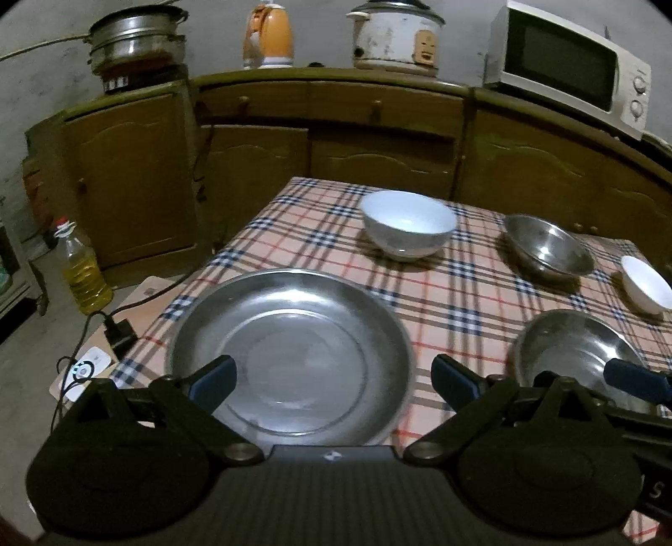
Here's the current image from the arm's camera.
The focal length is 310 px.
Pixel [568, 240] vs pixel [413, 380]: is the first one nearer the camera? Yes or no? no
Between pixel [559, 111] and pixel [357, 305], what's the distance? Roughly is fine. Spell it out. seventy-nine centimetres
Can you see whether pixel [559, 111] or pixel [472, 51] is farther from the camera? pixel [472, 51]
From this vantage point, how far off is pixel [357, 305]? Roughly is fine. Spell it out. thirty-one centimetres
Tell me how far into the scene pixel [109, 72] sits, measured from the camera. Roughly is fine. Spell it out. fifty-nine centimetres
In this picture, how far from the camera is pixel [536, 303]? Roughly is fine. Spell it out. thirty-six centimetres
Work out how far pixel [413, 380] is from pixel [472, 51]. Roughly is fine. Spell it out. one hundred seventeen centimetres
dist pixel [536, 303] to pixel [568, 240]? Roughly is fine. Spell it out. eighteen centimetres
